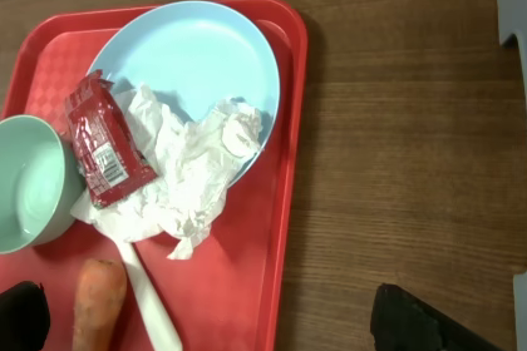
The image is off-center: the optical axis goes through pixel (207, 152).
Query: Locate the red wrapper in 3D relative to the camera. Output x, y, z in millimeters, where the axes are x right, y down, z forward.
Result: (-69, 14, 316)
